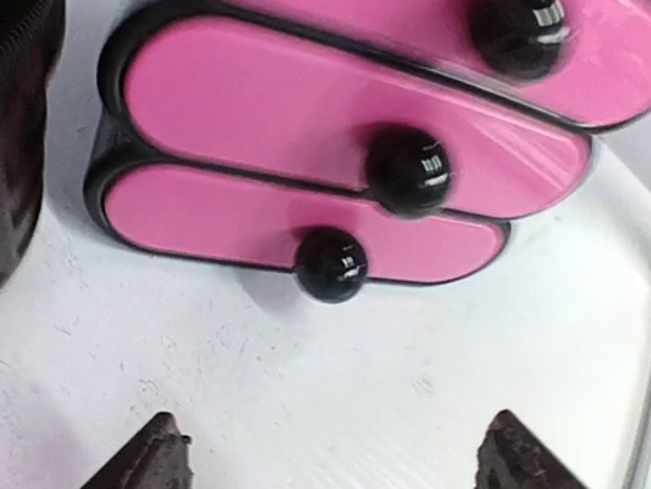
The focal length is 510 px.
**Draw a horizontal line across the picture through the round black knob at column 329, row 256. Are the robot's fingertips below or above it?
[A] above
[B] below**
[B]

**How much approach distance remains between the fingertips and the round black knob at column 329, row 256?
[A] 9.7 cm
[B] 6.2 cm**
[A]

